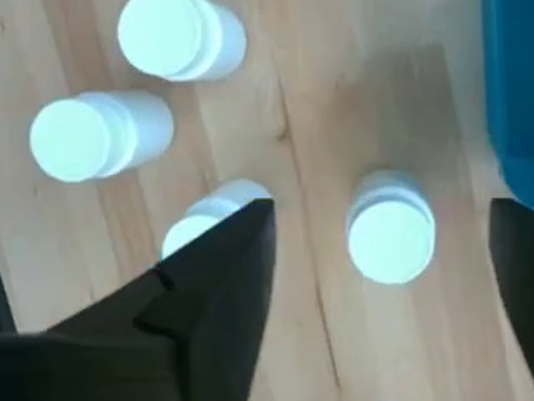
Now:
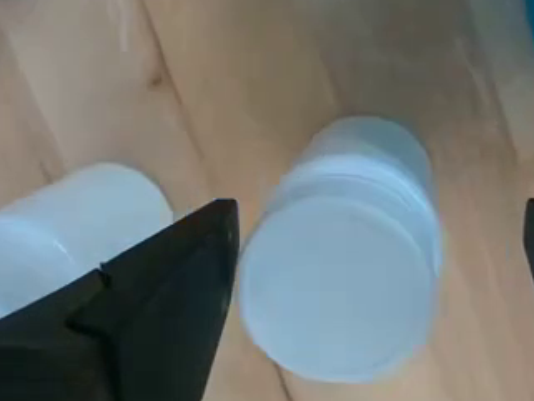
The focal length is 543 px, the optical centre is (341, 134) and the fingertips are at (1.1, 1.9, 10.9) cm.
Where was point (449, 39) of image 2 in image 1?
[446, 136]
